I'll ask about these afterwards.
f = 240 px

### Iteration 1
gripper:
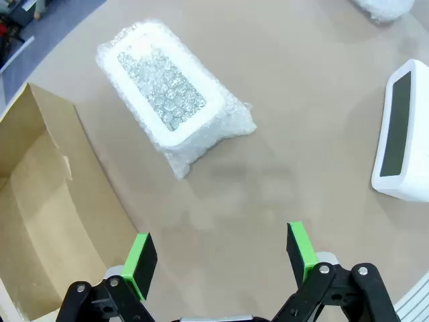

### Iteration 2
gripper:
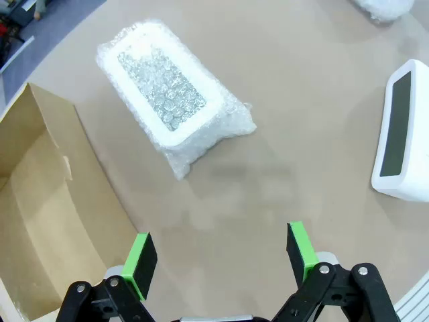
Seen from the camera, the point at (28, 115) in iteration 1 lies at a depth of 24 cm.
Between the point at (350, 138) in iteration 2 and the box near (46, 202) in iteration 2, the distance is 39 cm.
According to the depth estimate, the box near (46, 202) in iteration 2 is 28 cm from the camera.
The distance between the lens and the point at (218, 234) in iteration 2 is 25 cm.
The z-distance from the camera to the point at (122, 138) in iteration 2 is 27 cm.
